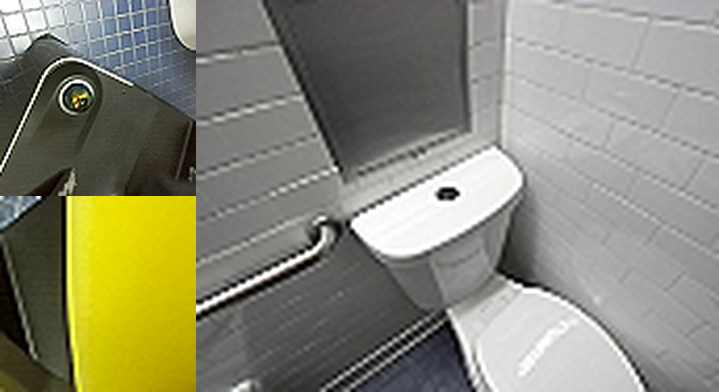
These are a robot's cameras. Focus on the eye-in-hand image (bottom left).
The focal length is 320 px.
Distance from the spot at (9, 267) to the spot at (16, 305)?
(A) 5 cm (B) 8 cm

A

Tell me how far it is between the spot at (50, 330) and the spot at (27, 312).
(A) 4 cm (B) 3 cm

A

How far from the spot at (64, 360) is the spot at (53, 201)?
(A) 61 cm (B) 18 cm (C) 33 cm

B

Guess how far the spot at (16, 305) is from the lens.
(A) 75 cm (B) 40 cm

B

Compared with the spot at (9, 267), is the spot at (53, 201) closer to the camera?
(A) No (B) Yes

B

Report the depth value at the spot at (27, 312).
(A) 39 cm (B) 24 cm

A

